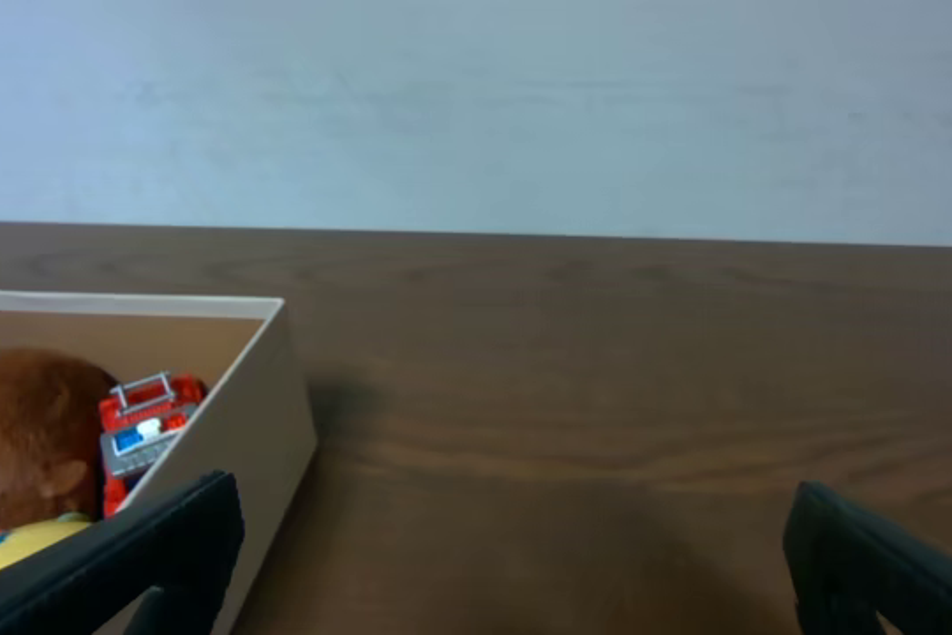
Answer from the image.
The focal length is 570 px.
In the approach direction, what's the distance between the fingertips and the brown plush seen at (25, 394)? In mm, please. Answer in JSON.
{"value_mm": 148}
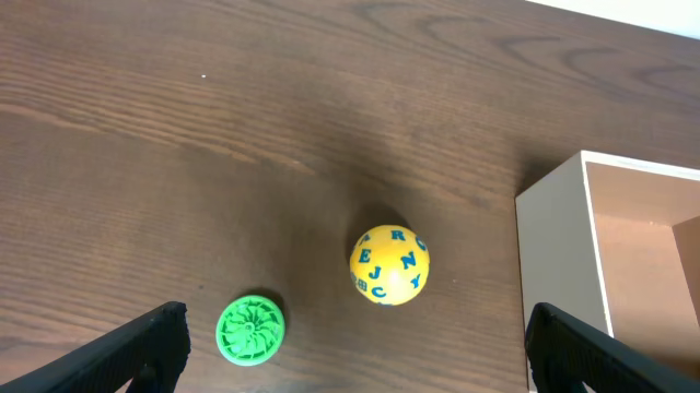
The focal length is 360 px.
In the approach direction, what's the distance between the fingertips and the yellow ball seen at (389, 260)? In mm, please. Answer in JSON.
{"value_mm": 150}
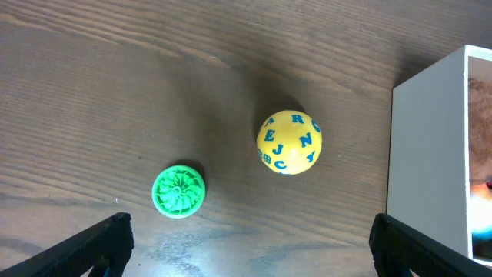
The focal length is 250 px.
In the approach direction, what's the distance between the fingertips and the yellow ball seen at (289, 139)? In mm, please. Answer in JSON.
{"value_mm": 134}
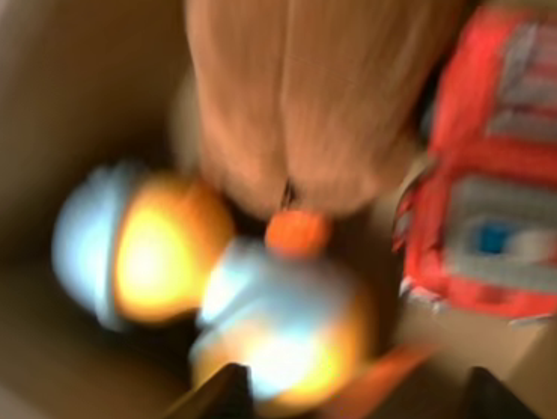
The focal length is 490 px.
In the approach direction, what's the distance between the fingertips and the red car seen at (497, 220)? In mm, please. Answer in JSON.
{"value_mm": 57}
